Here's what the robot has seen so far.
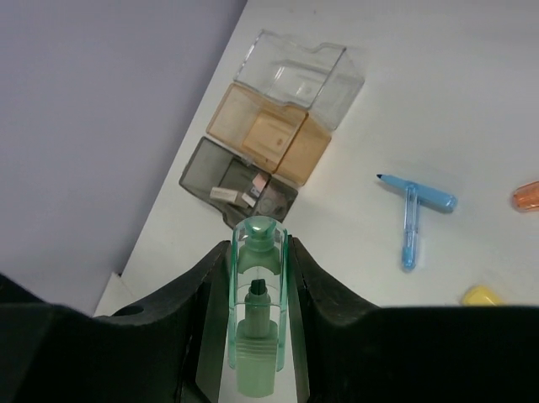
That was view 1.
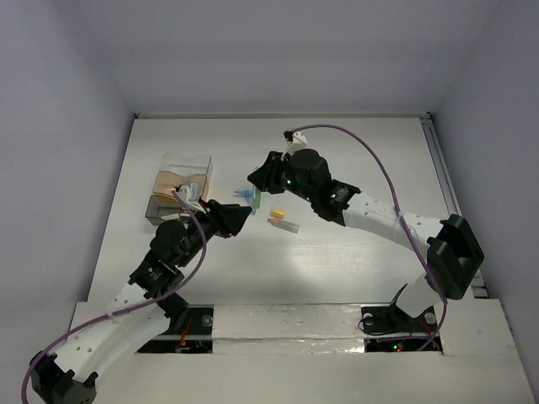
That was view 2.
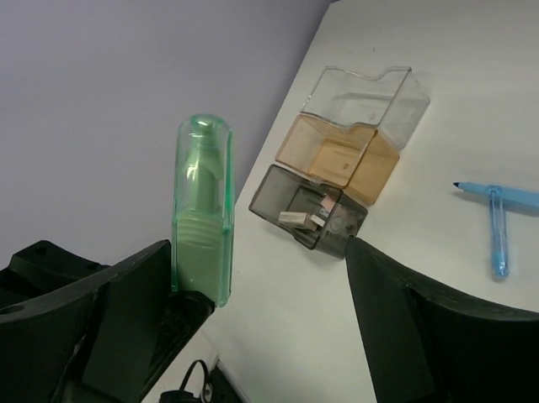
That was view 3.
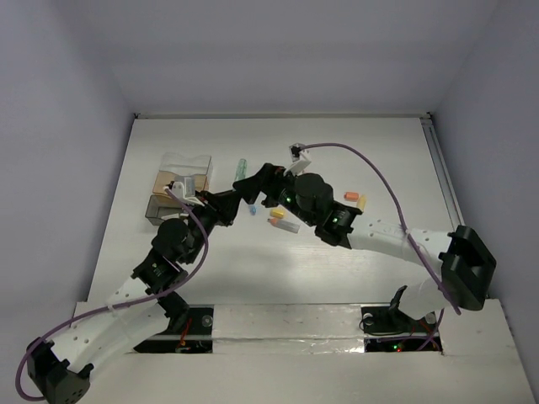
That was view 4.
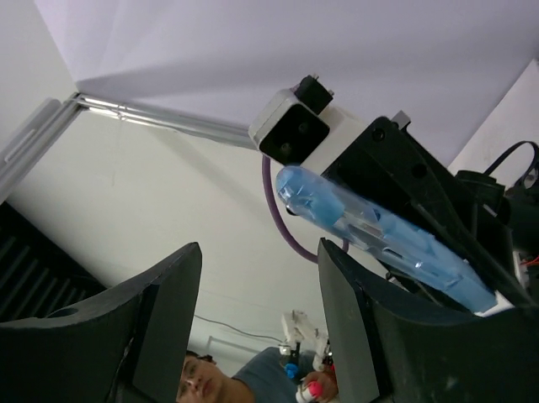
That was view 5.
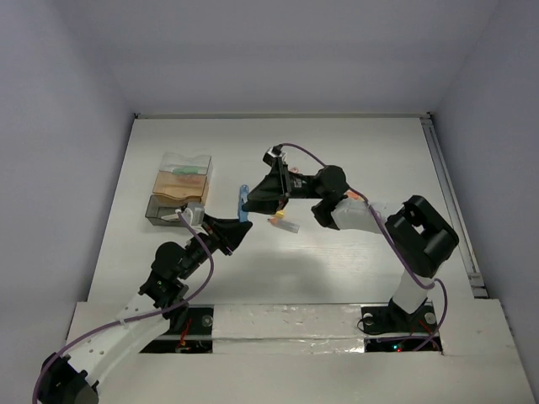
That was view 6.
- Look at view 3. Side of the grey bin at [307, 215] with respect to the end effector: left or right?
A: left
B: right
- B
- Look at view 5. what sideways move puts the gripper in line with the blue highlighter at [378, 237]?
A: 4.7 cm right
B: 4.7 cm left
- A
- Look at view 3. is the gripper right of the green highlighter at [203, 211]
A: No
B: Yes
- B
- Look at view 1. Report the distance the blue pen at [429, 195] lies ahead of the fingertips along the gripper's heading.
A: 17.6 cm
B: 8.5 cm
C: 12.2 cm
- C
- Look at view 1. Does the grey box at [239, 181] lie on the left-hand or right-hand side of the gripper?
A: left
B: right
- A
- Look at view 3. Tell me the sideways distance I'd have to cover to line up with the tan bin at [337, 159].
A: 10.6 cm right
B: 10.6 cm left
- A
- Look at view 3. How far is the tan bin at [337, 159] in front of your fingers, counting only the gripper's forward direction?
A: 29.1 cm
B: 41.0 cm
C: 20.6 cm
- A
